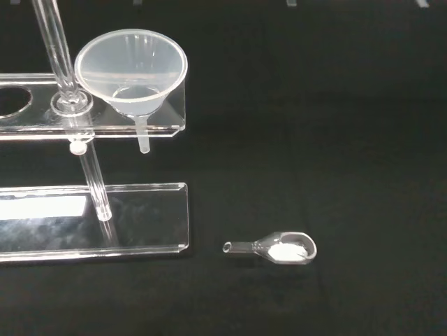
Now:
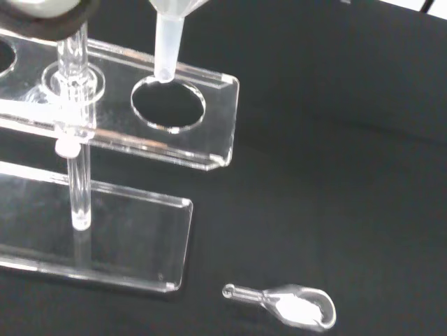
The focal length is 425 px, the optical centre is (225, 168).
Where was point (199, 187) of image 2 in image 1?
[191, 173]
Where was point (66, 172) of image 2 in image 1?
[86, 183]
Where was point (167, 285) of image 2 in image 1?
[179, 246]
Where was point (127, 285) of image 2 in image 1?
[148, 253]
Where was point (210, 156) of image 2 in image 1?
[172, 126]
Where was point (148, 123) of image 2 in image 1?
[126, 115]
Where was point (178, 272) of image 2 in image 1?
[185, 235]
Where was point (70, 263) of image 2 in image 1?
[102, 246]
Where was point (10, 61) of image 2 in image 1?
[27, 100]
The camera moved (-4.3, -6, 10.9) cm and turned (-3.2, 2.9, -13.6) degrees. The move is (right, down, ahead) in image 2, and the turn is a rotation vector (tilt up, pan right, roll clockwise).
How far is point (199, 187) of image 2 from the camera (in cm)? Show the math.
Same point in image 1: (191, 173)
Lens distortion: small
With the camera's turn undone = (191, 173) rotated by (3.2, -2.9, 13.6) degrees = (172, 139)
Parallax in y = 139 - 187 = -48 px
Pixels from centre = 139 - 168 = -29 px
Depth = (focal length * move down - pixels from centre * move ahead) / parallax = (425 * (-6) - (-29) * 10.9) / (-48) = (-2550 - (-316.1)) / (-48) = -2233.9 / (-48) = 46.5 cm
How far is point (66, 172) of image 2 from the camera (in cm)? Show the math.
Same point in image 1: (86, 183)
Lens distortion: small
With the camera's turn undone = (86, 183) rotated by (3.2, -2.9, 13.6) degrees = (65, 123)
Parallax in y = 123 - 172 = -49 px
Pixels from centre = 123 - 168 = -45 px
Depth = (focal length * move down - pixels from centre * move ahead) / parallax = (425 * (-6) - (-45) * 10.9) / (-49) = (-2550 - (-490.5)) / (-49) = -2059.5 / (-49) = 42.0 cm
